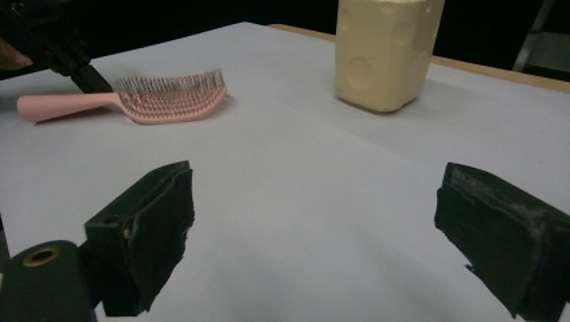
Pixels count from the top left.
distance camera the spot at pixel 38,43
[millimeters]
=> 301mm
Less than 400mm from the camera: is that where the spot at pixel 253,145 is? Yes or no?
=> yes
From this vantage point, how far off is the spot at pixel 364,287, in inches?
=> 6.3in
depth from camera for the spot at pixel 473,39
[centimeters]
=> 154.0cm
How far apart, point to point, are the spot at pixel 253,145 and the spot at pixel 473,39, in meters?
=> 1.751m
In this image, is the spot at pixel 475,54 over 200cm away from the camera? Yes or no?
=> no
